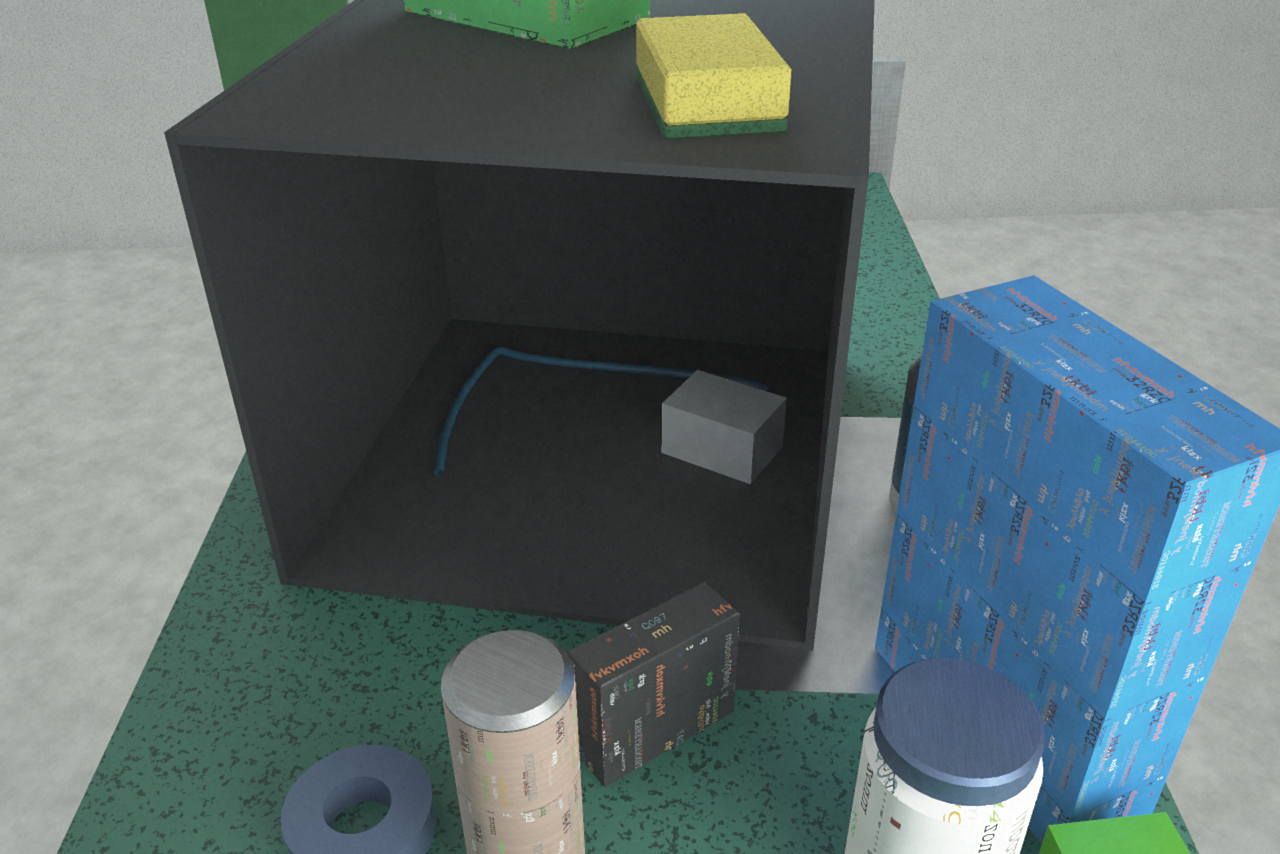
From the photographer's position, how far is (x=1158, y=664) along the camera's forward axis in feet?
1.516

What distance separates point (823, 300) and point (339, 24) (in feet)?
1.316

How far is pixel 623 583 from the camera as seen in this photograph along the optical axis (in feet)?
2.208

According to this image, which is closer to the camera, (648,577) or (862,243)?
(648,577)

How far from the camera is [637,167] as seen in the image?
19.22 inches

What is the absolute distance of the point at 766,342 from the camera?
0.894 metres

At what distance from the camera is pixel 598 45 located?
626 millimetres

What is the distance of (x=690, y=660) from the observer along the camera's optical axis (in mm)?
550

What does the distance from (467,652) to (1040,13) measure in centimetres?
287.6

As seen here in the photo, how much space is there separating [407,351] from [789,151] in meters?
0.424

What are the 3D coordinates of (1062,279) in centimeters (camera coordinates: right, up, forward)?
(107.9, 37.7, 287.6)

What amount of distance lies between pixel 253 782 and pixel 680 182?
498mm

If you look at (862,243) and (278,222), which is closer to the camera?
(278,222)

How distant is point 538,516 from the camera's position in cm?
72.5

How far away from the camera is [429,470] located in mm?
765

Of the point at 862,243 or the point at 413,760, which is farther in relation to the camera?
the point at 862,243

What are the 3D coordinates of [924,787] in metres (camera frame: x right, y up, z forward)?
(0.102, -0.130, 0.406)
